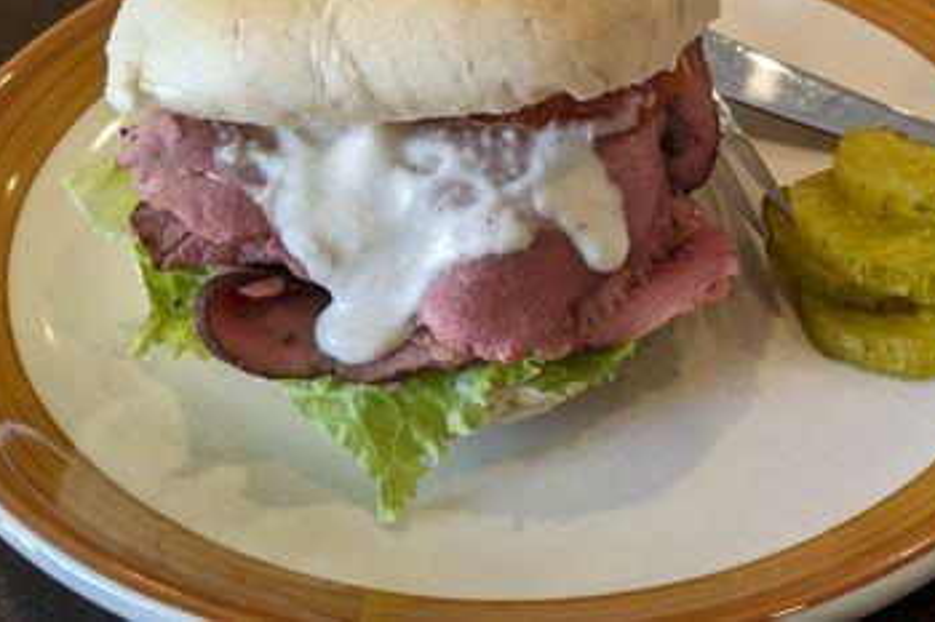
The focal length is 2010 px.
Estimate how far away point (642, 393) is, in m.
0.38
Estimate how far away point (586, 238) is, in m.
0.36
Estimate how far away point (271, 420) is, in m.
0.37
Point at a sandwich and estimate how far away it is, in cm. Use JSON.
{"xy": [418, 134], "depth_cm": 35.6}
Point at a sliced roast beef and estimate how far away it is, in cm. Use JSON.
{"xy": [463, 292], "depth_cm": 35.3}
